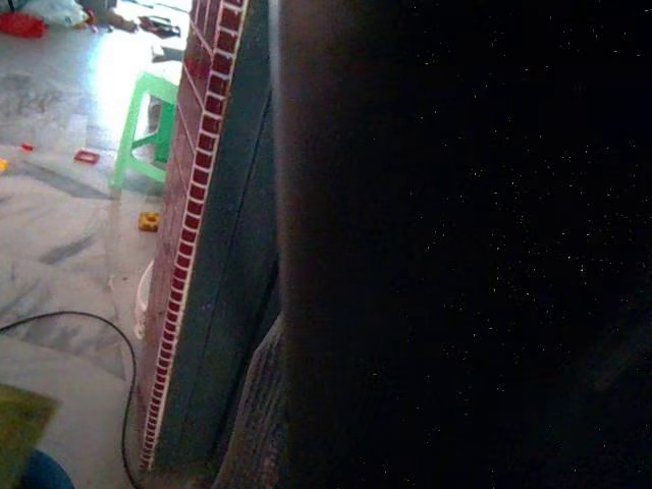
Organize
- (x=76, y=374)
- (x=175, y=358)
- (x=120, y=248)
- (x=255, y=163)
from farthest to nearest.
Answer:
(x=120, y=248)
(x=76, y=374)
(x=175, y=358)
(x=255, y=163)

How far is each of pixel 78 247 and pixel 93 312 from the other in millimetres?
247

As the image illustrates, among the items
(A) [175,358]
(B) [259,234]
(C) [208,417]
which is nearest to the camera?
(B) [259,234]

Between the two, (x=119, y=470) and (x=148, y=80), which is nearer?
(x=119, y=470)

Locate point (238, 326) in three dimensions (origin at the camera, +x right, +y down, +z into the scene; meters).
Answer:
(-0.115, 0.119, 0.574)

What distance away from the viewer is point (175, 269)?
471 mm

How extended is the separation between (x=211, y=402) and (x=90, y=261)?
672 millimetres

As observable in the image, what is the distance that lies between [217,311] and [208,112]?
0.270 metres

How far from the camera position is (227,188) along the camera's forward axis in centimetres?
41.7

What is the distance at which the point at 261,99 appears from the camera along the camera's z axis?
0.366 m

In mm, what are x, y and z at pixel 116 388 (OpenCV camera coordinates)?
(-438, 316, 889)

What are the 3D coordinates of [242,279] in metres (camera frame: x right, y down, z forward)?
(-0.099, 0.049, 0.519)

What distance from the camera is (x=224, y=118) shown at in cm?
36.5

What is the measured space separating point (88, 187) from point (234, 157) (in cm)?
120.6

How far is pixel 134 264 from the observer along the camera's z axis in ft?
3.855

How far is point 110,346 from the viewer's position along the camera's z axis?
95.7 cm

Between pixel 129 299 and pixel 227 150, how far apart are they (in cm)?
83.5

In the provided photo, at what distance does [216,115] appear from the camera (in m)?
0.363

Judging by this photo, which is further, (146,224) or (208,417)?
(146,224)

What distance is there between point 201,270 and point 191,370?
212mm

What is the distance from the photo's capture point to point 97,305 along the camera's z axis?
1034 millimetres

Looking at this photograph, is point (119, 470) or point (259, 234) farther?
point (119, 470)

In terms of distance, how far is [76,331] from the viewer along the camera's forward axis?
3.152 ft
